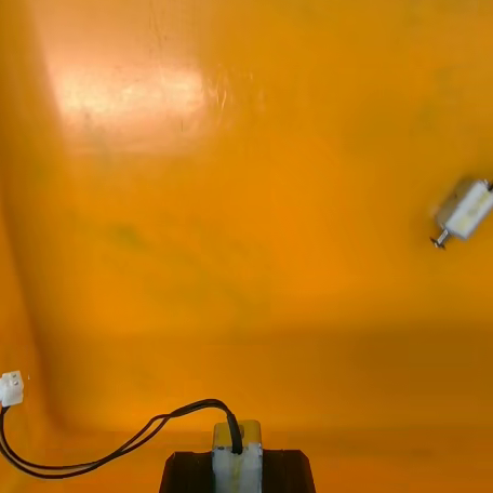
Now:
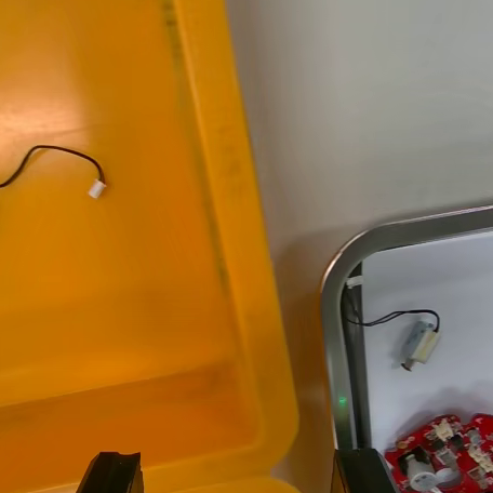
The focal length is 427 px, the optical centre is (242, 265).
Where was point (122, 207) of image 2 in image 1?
out of view
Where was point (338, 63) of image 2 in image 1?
out of view
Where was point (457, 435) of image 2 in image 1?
out of view
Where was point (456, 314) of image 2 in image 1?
out of view
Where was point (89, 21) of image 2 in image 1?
out of view
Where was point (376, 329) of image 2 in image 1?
out of view
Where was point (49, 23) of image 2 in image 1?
out of view
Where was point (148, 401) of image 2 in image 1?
out of view
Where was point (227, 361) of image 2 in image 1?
out of view
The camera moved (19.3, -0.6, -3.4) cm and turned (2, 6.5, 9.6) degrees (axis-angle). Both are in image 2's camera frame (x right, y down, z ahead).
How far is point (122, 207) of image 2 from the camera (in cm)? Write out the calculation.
In image 1: out of view, so can't triangulate
Estimated depth ≈ 21.1 cm
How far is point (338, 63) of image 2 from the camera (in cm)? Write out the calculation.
In image 1: out of view, so can't triangulate
Estimated depth ≈ 20.1 cm
